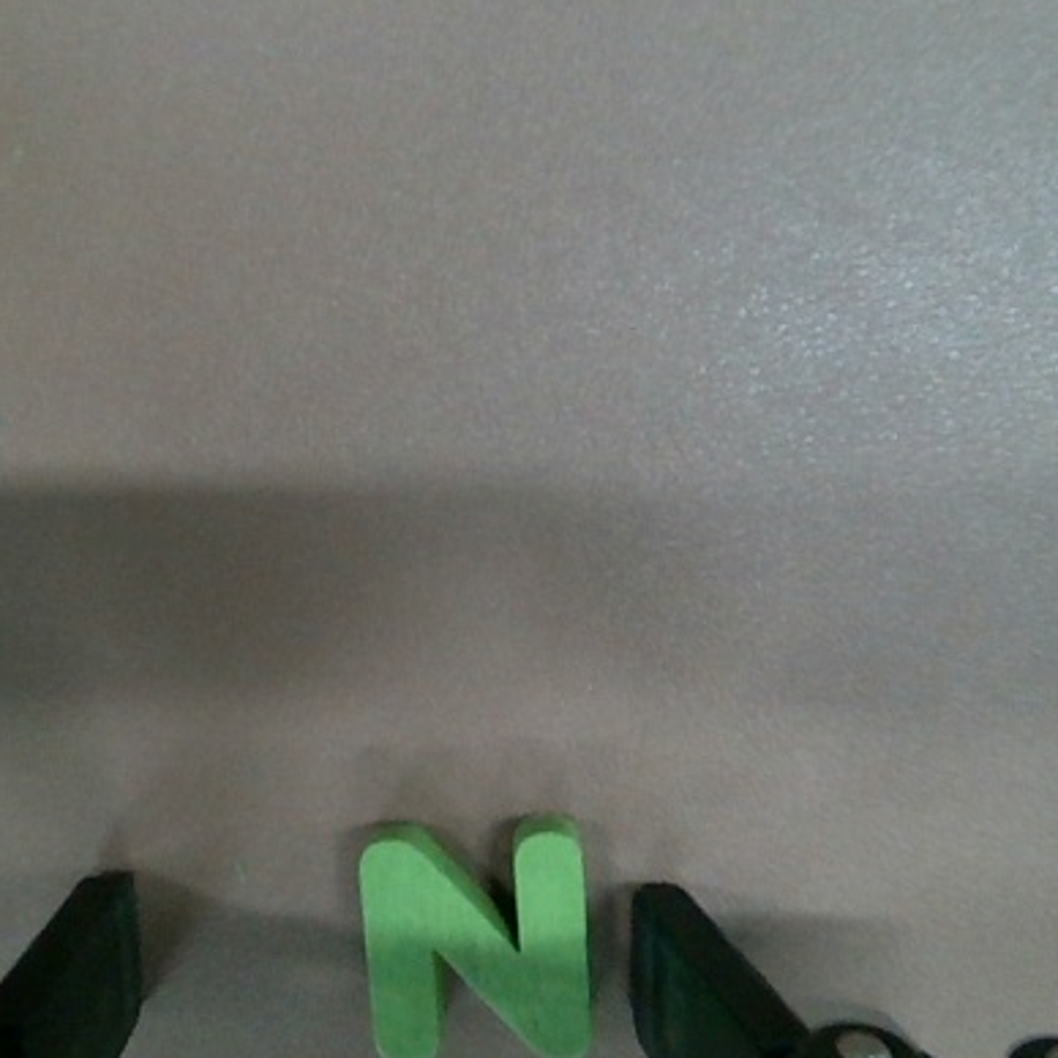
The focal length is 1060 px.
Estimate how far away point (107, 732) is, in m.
0.15
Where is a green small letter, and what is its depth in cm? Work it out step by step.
Pixel: (429, 912)
Edges: (366, 948), (584, 936)
Span in pixels = sqrt((584 - 366)^2 + (948 - 936)^2) = 218 px
Actual span: about 2.9 cm
Depth = focal length * actual span / span in pixels = 1060 * 2.9 / 218 = 14.1 cm
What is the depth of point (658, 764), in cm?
14.3
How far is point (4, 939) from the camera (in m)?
0.15
